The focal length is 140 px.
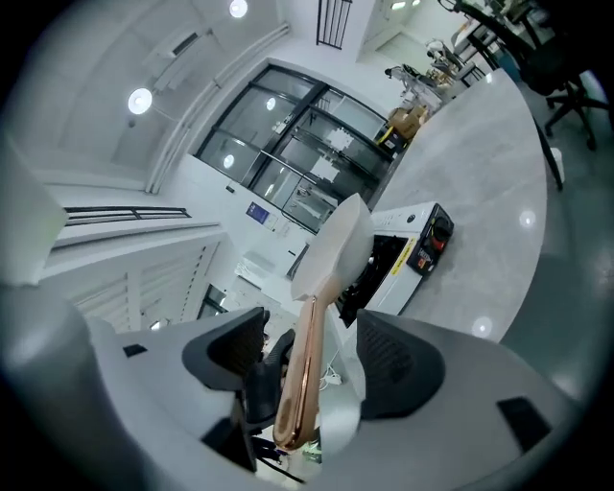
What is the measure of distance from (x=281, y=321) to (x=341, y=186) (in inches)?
119.22

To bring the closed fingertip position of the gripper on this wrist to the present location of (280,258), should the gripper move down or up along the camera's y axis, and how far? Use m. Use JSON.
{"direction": "down", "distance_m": 0.268}

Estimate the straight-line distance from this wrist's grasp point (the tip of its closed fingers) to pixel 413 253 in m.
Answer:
0.221

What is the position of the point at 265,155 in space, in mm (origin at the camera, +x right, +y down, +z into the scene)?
(-888, -1810, 2718)

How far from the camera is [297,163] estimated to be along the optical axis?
279.8 centimetres

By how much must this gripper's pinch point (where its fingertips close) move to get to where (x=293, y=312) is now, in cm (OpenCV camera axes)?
(-27.7, 129.9, 253.8)

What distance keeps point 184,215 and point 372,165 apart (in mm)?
4170

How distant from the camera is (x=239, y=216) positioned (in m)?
2.715

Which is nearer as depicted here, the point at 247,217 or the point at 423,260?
the point at 423,260

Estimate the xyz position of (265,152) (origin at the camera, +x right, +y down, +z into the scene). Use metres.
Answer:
(-0.885, -1.864, 2.691)

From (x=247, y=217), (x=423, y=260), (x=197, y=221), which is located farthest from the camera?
(x=247, y=217)

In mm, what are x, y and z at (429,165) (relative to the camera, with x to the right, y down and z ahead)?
(429, -272, 389)

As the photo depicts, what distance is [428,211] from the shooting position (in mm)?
220

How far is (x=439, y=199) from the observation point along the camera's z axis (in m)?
0.283

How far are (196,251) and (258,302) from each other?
161.6 centimetres

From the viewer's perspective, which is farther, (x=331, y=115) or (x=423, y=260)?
(x=331, y=115)

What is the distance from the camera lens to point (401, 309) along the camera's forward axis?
23.6 centimetres

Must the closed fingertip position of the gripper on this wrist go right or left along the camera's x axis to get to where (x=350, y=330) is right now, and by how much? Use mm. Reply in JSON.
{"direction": "right", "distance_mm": 84}

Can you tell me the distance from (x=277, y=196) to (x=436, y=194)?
2876 mm

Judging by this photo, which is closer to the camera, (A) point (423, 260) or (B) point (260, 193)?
(A) point (423, 260)

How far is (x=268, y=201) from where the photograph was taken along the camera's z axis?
278.8cm

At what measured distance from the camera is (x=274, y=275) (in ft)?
8.403

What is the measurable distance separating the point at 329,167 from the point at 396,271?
10.066ft

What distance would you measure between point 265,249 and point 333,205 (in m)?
1.547

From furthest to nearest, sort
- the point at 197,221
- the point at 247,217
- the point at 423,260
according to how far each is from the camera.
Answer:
1. the point at 247,217
2. the point at 197,221
3. the point at 423,260

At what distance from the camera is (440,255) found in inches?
8.65

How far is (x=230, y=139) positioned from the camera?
2725 mm
